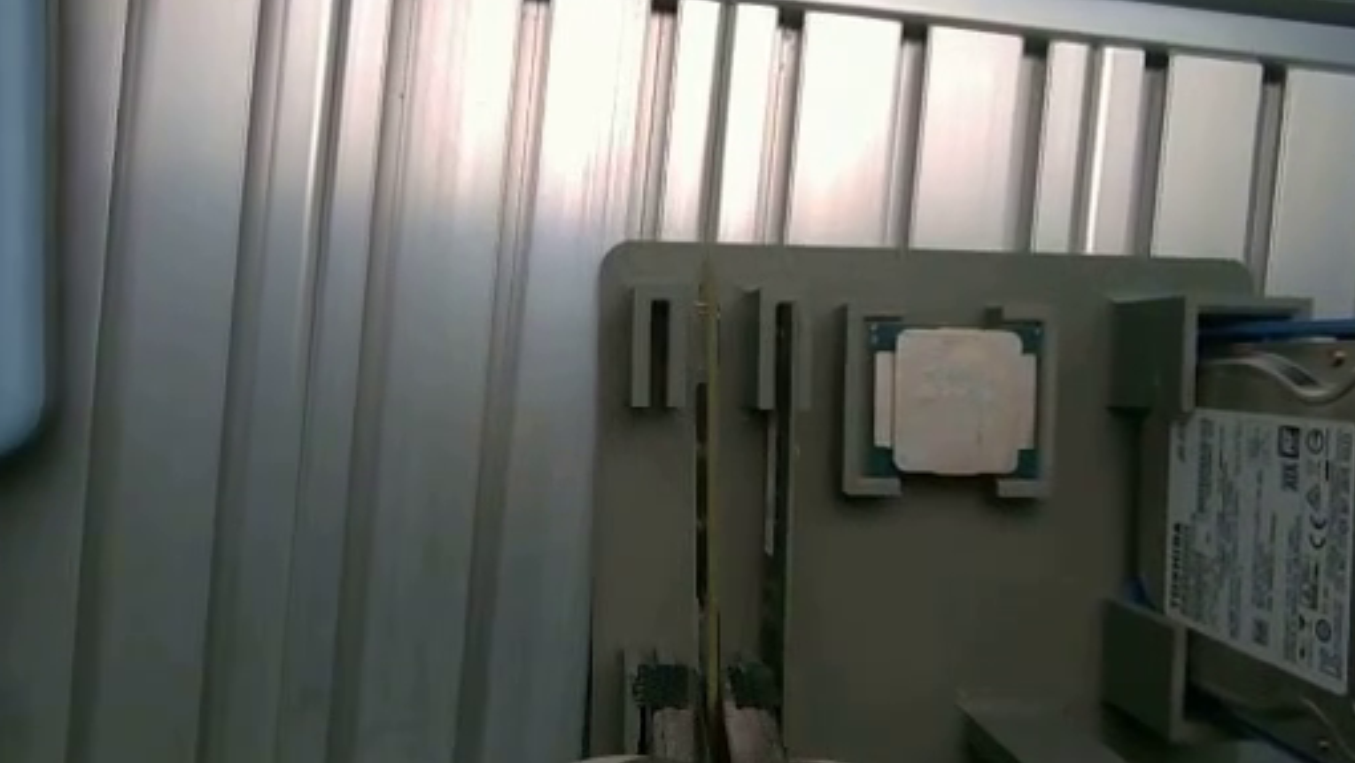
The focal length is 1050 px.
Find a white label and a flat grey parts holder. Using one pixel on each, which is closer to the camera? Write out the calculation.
White label: pixel (1271, 541), depth ≈ 25.6 cm
Flat grey parts holder: pixel (851, 631), depth ≈ 31.9 cm
Compare the depths: 25.6 < 31.9
Closer: white label
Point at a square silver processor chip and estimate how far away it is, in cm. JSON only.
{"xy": [965, 400], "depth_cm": 30.8}
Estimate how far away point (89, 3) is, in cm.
31.7
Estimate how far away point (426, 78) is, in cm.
32.3
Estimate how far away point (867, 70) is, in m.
0.33
